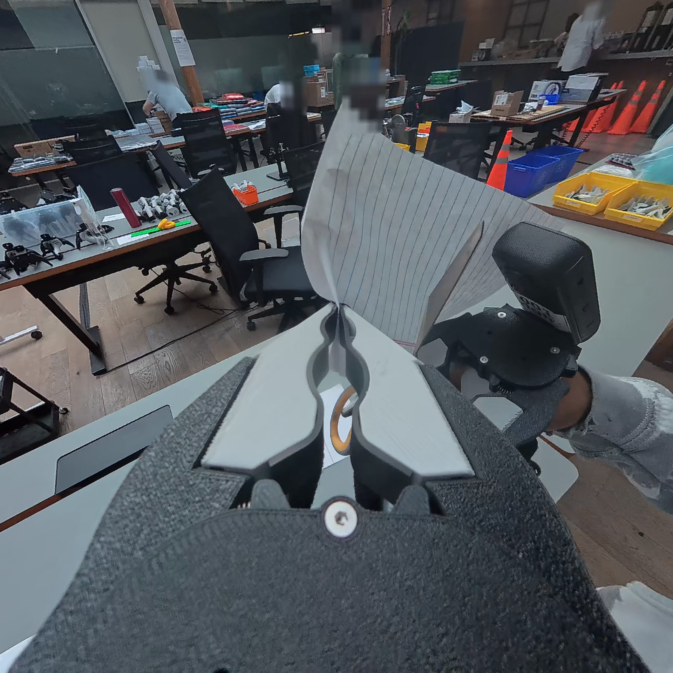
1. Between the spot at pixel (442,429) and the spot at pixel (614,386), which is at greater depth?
the spot at pixel (614,386)
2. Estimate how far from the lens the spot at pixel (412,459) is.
2.6 inches
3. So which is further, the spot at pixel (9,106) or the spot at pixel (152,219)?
the spot at pixel (9,106)
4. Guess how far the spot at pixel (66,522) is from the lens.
22.7 inches
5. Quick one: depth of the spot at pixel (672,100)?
181.9 inches
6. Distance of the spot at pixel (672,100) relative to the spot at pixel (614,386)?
311.0 inches
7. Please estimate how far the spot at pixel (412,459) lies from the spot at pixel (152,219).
84.9 inches
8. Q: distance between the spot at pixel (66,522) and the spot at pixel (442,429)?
33.3 inches
